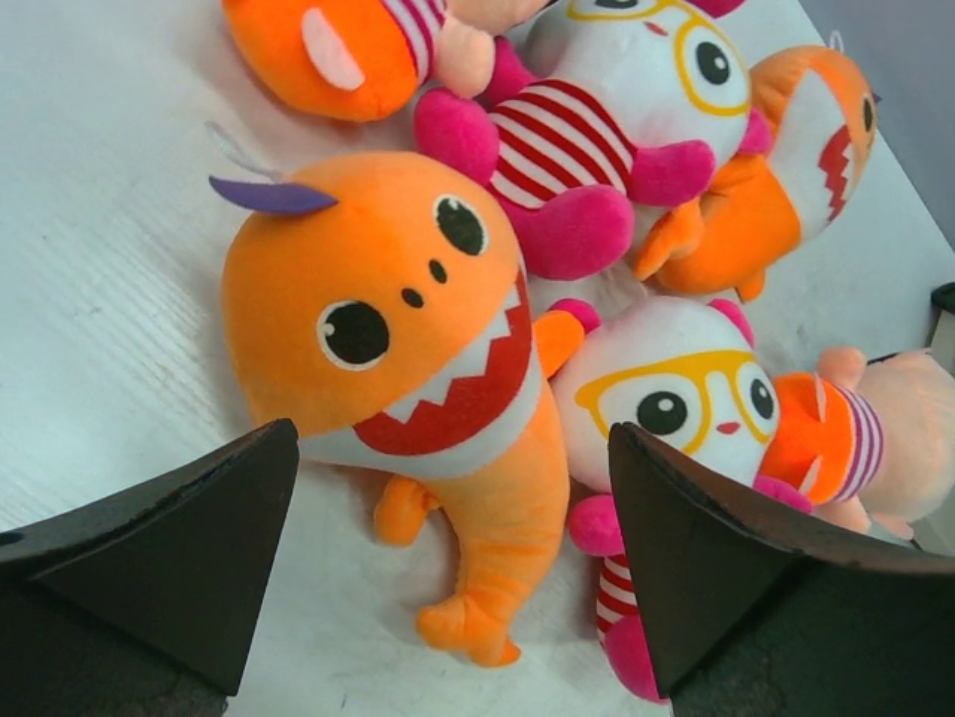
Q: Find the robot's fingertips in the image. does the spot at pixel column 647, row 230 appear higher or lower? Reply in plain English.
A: In the image, the spot at pixel column 647, row 230 appears higher than the robot's fingertips.
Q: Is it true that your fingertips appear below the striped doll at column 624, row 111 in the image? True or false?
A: True.
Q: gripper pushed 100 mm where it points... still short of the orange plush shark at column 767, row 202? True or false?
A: True.
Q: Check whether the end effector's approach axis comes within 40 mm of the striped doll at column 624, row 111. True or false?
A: False.
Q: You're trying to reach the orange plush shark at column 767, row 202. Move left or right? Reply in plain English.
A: In the photo, the orange plush shark at column 767, row 202 is found to the right of the gripper.
